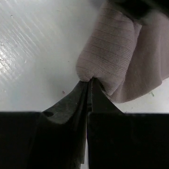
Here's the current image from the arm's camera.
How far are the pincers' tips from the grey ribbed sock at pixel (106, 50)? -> The gap is 1.2 inches.
